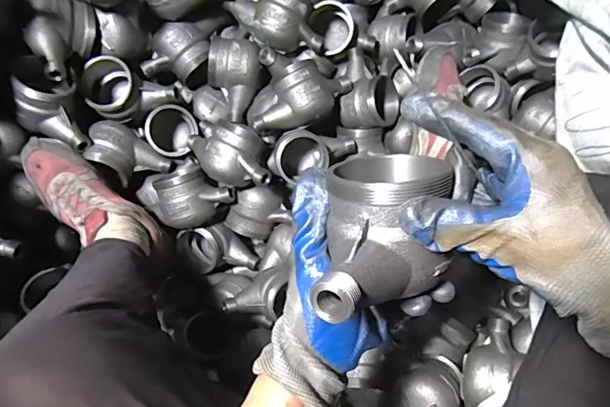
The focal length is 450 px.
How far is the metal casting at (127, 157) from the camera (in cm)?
69.5
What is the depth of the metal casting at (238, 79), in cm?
74.2
